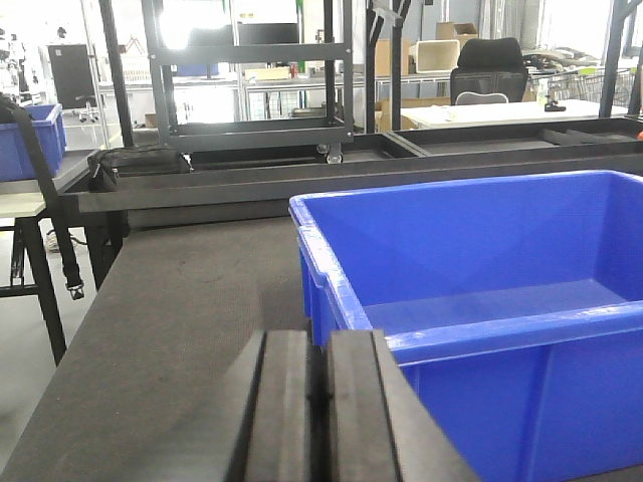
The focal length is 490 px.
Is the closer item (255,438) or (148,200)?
(255,438)

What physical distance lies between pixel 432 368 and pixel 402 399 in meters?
0.27

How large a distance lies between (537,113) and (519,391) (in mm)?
2834

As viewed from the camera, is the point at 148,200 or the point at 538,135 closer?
the point at 148,200

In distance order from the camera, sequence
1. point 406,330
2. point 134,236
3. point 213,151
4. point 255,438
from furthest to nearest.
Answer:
point 213,151 > point 134,236 > point 406,330 > point 255,438

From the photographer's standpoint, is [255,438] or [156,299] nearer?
[255,438]

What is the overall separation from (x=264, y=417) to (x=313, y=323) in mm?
474

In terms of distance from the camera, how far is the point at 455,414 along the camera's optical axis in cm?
36.3

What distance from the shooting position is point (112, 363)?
606 millimetres

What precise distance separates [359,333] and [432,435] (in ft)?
0.10

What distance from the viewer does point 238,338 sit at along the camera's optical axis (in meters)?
0.64

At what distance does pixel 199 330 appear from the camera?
0.66 metres

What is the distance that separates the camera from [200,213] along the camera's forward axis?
1.04 metres

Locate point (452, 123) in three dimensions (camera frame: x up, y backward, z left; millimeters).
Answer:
(485, -2461, -706)

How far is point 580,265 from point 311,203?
1.353 feet

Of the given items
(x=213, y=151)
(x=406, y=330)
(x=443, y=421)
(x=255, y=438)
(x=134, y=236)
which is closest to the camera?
(x=255, y=438)

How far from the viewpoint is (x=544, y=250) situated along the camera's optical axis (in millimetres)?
708

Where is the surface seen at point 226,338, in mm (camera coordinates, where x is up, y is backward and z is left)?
(-152, -639, 107)

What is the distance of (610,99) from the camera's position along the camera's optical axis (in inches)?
79.53

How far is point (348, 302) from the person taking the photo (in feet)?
1.21

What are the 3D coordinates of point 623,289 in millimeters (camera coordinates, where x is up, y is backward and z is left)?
(-94, -686, -430)

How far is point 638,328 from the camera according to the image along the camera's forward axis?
353mm

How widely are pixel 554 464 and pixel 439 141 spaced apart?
1.75 metres
